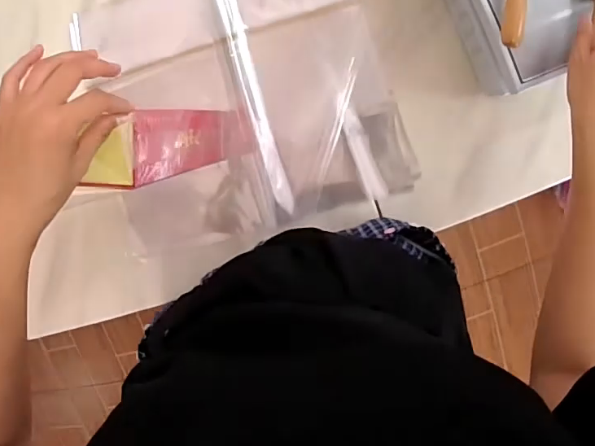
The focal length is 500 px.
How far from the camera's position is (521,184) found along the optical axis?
2.018 feet

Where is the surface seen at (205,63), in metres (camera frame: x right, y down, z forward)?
(-0.115, -0.202, 0.606)

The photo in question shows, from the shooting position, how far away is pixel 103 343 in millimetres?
1531

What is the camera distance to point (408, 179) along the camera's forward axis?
0.624m

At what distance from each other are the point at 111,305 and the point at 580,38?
681 millimetres

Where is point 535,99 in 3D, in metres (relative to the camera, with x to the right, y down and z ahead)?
(0.311, -0.150, 0.583)

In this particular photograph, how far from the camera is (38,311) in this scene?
2.342ft

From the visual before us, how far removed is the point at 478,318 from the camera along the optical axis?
4.596 feet

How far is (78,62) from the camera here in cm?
30.8

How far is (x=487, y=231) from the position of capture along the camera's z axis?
1324mm

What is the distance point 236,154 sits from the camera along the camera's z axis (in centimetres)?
62.9

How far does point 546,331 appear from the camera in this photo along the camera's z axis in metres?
0.389

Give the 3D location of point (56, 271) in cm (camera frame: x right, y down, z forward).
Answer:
(-35.6, 8.0, 68.6)
